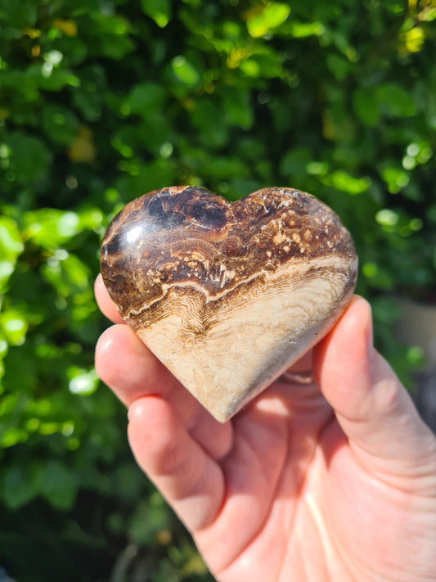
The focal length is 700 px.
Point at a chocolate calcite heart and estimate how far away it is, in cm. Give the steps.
Pixel: (229, 285)
Opposite edges: (104, 280), (352, 290)
Size in the image = sqrt((352 - 104)**2 + (290 - 280)**2) = 248 px
Physical size ~ 7.6 cm
Depth = focal length * physical size / size in the image = 700 * 7.6 / 248 = 21.5 cm
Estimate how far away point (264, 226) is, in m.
0.212
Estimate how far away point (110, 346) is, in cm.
21.9
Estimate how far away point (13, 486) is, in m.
0.273
